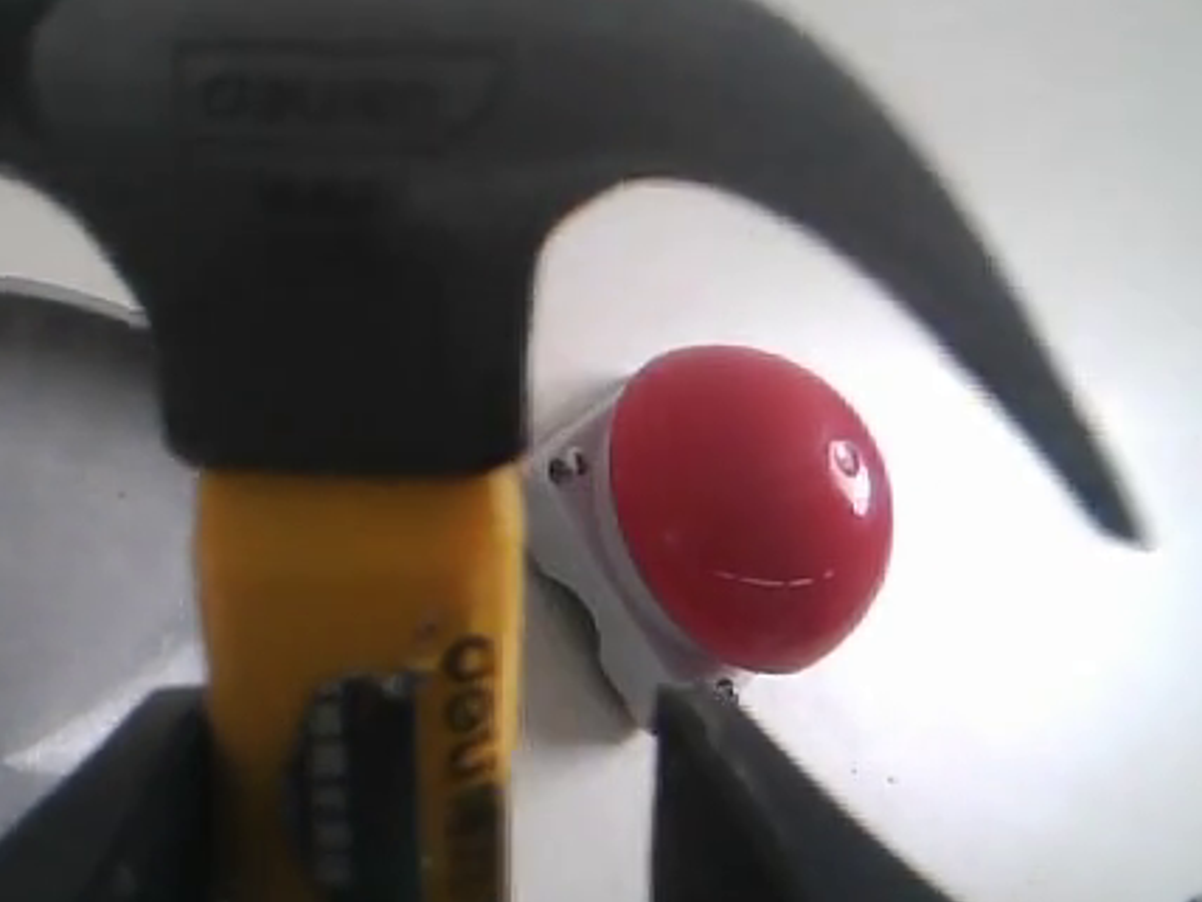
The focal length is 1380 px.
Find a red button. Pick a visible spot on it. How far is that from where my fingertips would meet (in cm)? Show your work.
Where the fingertips would meet: at (457, 786), depth: about 12.0 cm
Red button: at (754, 501), depth: about 34.2 cm
Ahead = object depth - fingertip depth = 34.2 - 12.0 = 22.2 cm
Right of the fingertips: about 7.6 cm
Down from the fingertips: about -1.1 cm
Total distance = sqrt(ahead^2 + right^2 + down^2) = sqrt(22.2^2 + 7.6^2 + (-1.1)^2) = 23.5 cm
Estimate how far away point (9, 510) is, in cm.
30.9
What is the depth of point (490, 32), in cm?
8.2
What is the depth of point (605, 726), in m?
0.380
